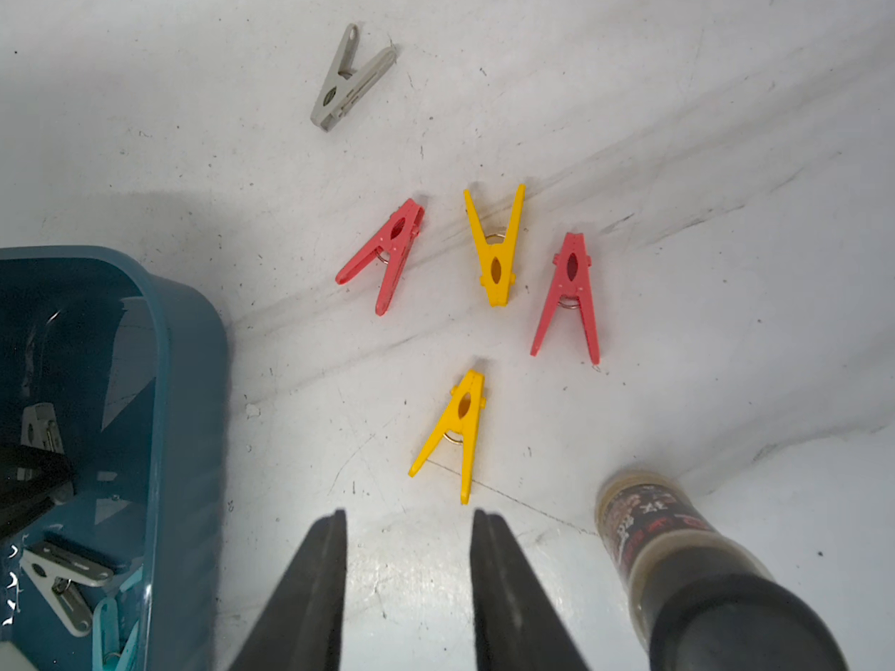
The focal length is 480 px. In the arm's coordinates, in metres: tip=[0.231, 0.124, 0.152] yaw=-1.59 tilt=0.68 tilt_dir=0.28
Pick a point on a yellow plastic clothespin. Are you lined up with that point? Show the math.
Yellow plastic clothespin: pixel (457, 426)
Going straight down, the gripper lands at: (482, 439)
Offset right in the image ≈ -0.010 m
Offset up in the image ≈ 0.007 m
Image right, in the arm's axes = (cos(yaw), sin(yaw)) = (cos(-1.59), sin(-1.59)) = (-0.019, -1.000)
Image up, in the arm's axes = (-sin(yaw), cos(yaw)) = (1.000, -0.019)
Move = offset right × image right + offset up × image up = -0.010 × (-0.019, -1.000) + 0.007 × (1.000, -0.019) = (0.007, 0.010) m
Goal = tip + move = (0.231, 0.124) + (0.007, 0.010) = (0.238, 0.134) m
Distance to move = √(0.007² + 0.010²) = 0.012 m
Lined up (within 0.02 m)? 0.012 < 0.02, so yes
